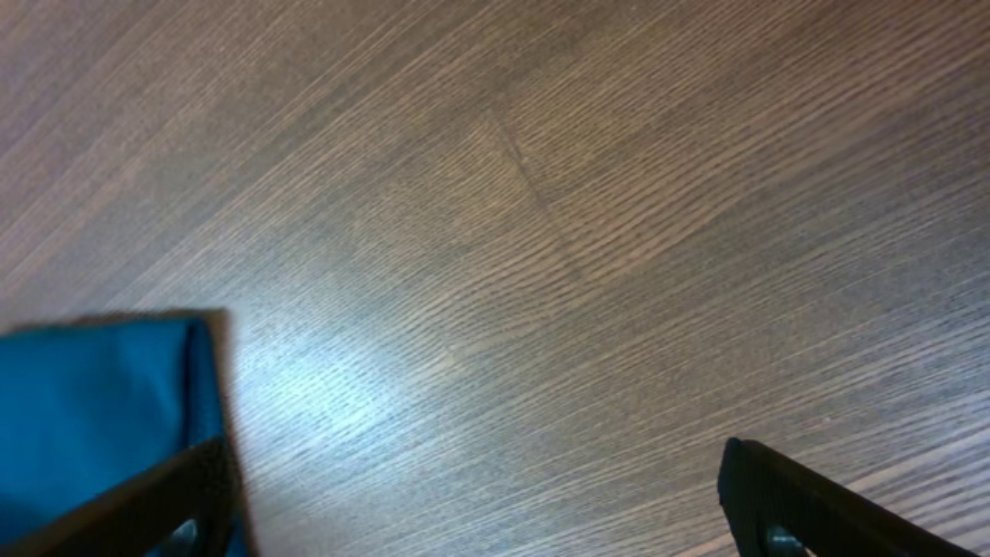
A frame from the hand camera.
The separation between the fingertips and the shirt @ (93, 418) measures 35.0 centimetres.
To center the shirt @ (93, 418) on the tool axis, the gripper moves 26.0 centimetres to the left and 14.7 centimetres down.
